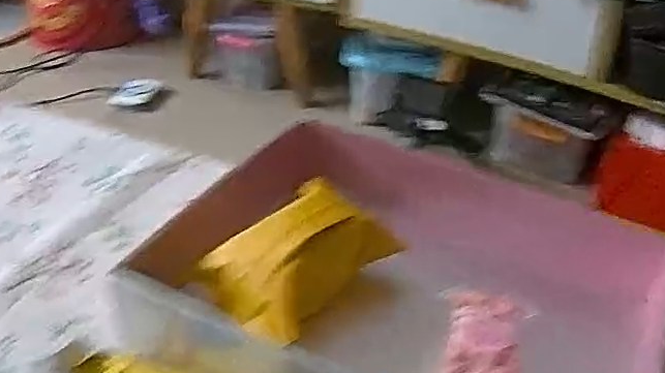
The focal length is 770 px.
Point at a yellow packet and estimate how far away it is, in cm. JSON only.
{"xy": [280, 273], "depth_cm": 36.9}
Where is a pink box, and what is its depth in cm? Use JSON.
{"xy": [596, 282], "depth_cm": 42.4}
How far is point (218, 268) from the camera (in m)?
0.38
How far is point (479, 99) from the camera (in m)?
1.10
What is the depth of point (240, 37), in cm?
126.0
